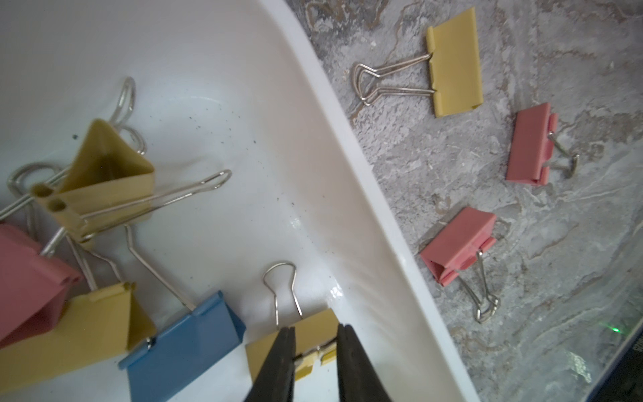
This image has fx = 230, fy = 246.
**Left or right: which direction should I push the yellow binder clip at pixel <452, 55> to widen its gap from the photo's centre line?**
right

**Suppose the photo is turned upside down. Does the yellow binder clip at pixel <452, 55> end up nearer the bottom than the pink clip at pixel <449, 256>?**
yes

